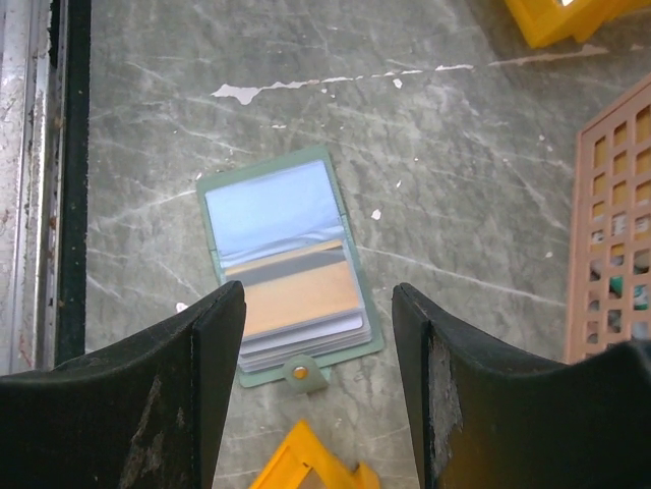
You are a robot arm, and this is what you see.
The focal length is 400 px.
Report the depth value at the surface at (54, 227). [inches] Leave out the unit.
12.7
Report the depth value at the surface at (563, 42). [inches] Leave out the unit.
13.0
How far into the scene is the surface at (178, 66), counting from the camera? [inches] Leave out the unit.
13.1
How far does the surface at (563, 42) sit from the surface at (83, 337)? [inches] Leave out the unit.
17.7
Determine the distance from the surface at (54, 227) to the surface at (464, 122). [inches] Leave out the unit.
13.5
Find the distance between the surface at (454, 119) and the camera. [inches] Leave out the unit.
12.5
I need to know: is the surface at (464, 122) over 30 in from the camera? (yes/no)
No.
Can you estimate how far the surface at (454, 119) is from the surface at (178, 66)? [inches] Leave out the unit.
9.1
